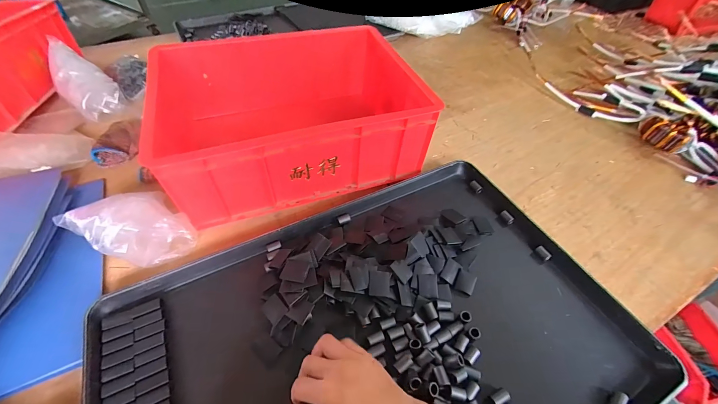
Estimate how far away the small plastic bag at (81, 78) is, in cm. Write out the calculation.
Edges: (47, 38), (124, 108)
True size: about 21.3 cm
Size in the image = sqrt((124 - 47)^2 + (108 - 38)^2) = 104 px
Focal length: about 310 px
Distance = focal length * true size / size in the image = 310 * 21.3 / 104 = 63.5 cm
